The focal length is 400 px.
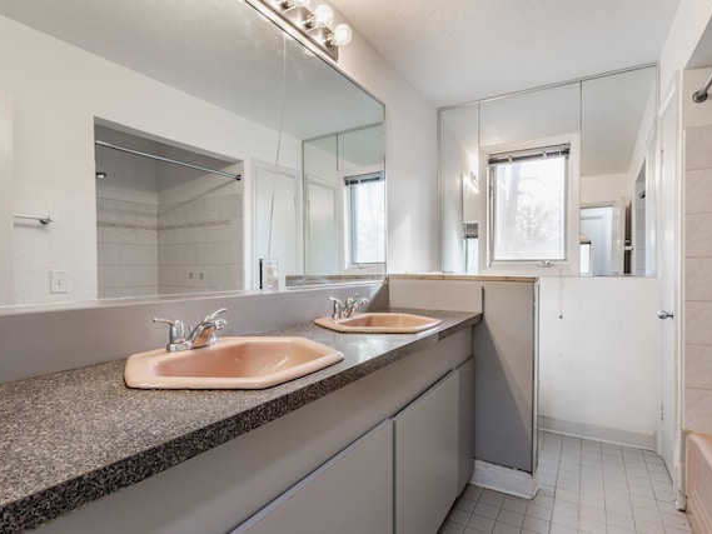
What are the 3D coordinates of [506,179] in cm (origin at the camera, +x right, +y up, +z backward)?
(109, 63, -292)

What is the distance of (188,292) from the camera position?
123cm

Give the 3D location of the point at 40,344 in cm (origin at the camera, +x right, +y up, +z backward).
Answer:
(-70, -17, -86)

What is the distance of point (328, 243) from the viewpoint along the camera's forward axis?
6.65ft

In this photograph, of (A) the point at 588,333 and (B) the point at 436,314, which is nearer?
(B) the point at 436,314

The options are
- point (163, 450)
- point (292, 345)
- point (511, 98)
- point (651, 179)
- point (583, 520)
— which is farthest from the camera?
point (511, 98)

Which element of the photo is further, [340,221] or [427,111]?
[427,111]

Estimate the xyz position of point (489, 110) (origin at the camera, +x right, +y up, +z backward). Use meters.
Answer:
(0.98, 1.15, -2.96)

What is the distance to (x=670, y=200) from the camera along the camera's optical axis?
2.07 metres

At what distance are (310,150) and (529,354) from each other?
144 centimetres

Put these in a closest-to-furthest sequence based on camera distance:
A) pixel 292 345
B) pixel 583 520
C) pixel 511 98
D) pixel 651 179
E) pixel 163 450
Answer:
pixel 163 450 < pixel 292 345 < pixel 583 520 < pixel 651 179 < pixel 511 98

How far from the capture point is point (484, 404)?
2052 millimetres

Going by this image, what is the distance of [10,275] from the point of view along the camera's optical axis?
87 cm

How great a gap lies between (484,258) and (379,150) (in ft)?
3.89

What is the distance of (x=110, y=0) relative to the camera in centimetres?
105

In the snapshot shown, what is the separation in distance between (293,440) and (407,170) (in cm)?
216

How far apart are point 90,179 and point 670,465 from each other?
9.47 ft

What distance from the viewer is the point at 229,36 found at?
144 centimetres

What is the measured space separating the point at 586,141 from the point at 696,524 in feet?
6.93

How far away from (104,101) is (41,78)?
0.14 metres

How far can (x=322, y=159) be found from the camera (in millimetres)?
1975

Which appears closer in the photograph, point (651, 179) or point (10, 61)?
point (10, 61)

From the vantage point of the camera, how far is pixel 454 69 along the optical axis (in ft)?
8.47
